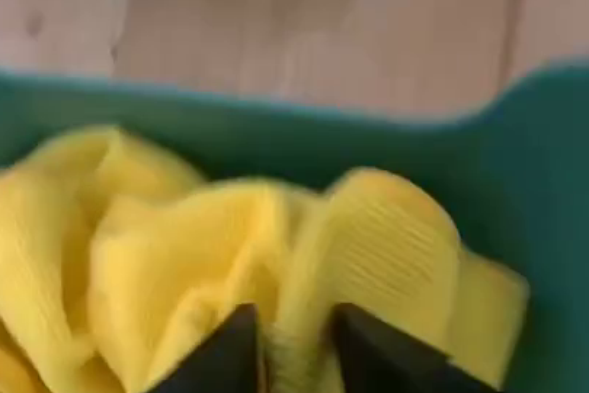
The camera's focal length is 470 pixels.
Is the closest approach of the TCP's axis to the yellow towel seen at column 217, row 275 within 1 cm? no
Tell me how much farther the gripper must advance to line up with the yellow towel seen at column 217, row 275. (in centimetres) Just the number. 1.6
